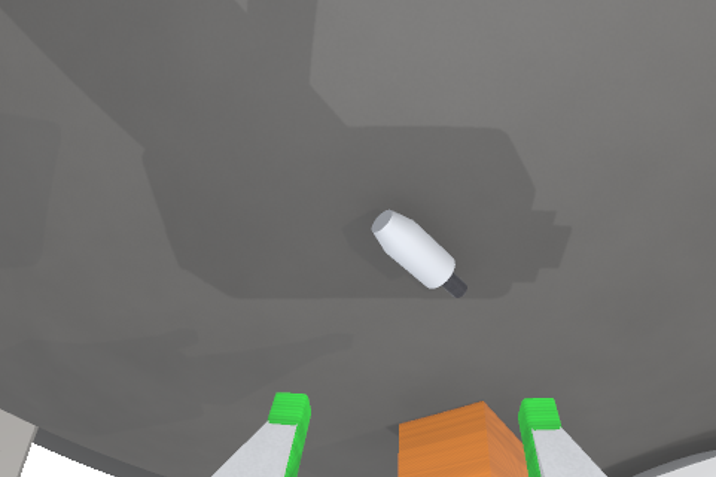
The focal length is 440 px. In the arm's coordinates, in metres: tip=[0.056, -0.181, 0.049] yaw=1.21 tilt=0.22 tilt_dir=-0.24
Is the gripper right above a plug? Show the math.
Plug: at (417, 252)
Where the gripper would land: (413, 274)
Gap right in the picture ≈ 0.001 m
Gap up in the picture ≈ 0.018 m
Picture right, in the arm's axes = (cos(yaw), sin(yaw)) = (cos(1.21), sin(1.21)) = (0.353, 0.936)
Picture up, in the arm's axes = (-sin(yaw), cos(yaw)) = (-0.936, 0.353)
Move = gap right × picture right + gap up × picture up = 0.001 × (0.353, 0.936) + 0.018 × (-0.936, 0.353) = (-0.016, 0.007) m
Target = tip + move = (0.056, -0.181) + (-0.016, 0.007) = (0.040, -0.174) m
Distance to move = √((-0.016)² + 0.007²) = 0.017 m
Lined up (within 0.02 m)? 0.017 < 0.02, so yes
